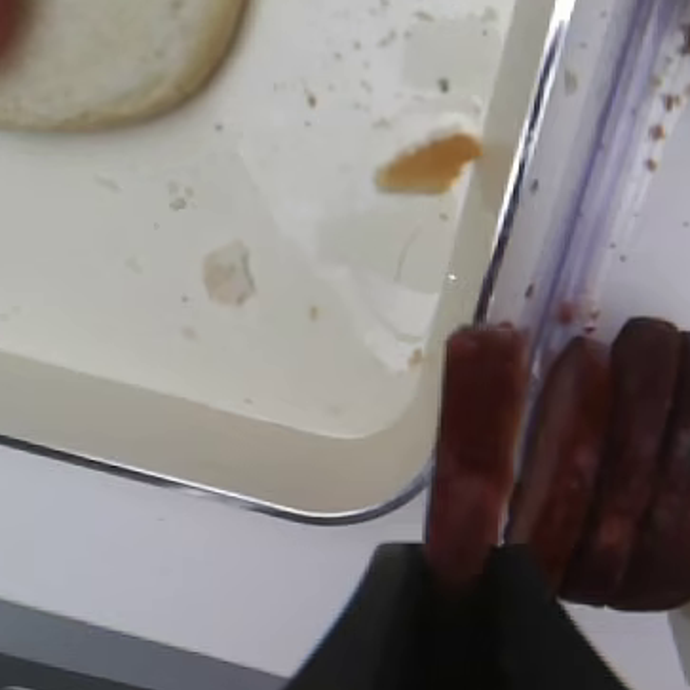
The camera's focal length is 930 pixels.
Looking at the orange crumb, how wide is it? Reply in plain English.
Around 1.2 cm across.
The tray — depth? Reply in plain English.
The camera is 22.3 cm from the tray.
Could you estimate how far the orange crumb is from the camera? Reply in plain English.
Close to 20.0 cm.
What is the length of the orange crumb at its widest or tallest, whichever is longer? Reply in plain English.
Probably 2.4 cm.
